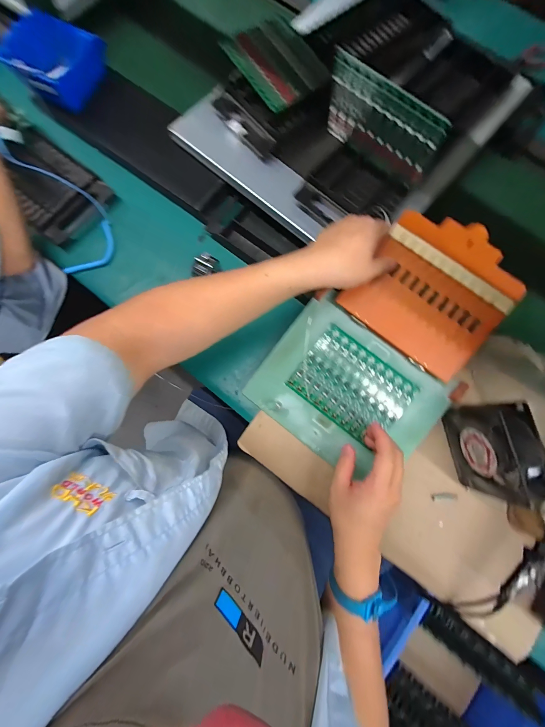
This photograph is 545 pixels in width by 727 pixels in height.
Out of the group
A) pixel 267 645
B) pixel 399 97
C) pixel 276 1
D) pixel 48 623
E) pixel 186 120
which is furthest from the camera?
pixel 276 1

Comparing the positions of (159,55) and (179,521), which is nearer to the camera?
(179,521)

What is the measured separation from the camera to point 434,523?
423mm

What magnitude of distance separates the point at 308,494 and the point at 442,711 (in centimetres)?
87.3

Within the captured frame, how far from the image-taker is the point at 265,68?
0.471 meters

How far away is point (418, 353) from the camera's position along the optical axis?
409mm

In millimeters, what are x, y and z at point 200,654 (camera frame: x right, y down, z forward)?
(-45, 184, 178)

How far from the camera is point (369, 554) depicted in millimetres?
344

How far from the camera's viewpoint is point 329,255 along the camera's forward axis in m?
0.341

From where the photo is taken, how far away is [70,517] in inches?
7.25

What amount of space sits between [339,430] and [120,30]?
0.841 meters

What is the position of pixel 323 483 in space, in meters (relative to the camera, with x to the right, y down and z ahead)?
(0.076, 0.179, 0.420)

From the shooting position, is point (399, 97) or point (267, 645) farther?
point (399, 97)

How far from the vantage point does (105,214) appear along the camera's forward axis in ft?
1.647

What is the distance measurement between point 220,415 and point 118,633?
16.92 inches

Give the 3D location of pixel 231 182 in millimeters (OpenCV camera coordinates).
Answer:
(-67, -299, 464)

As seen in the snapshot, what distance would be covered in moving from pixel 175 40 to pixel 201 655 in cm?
94.9

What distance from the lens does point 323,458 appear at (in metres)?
0.422

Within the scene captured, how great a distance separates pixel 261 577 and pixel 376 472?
6.67 inches

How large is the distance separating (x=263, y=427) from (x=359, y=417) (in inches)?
5.84

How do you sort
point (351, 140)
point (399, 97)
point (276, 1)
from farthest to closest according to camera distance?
point (276, 1) → point (351, 140) → point (399, 97)

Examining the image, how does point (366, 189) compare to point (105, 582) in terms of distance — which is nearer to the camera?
point (105, 582)

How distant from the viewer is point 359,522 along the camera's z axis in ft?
1.111
